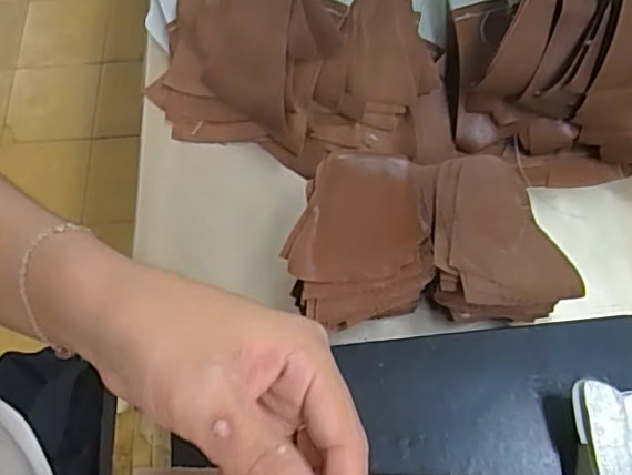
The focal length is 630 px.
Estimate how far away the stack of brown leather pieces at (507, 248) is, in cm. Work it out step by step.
Endpoints: (494, 156), (494, 319)
Physical size: about 9.5 cm
Apparent size = 319 - 156 = 163 px
Depth = focal length * physical size / apparent size = 630 * 9.5 / 163 = 36.7 cm
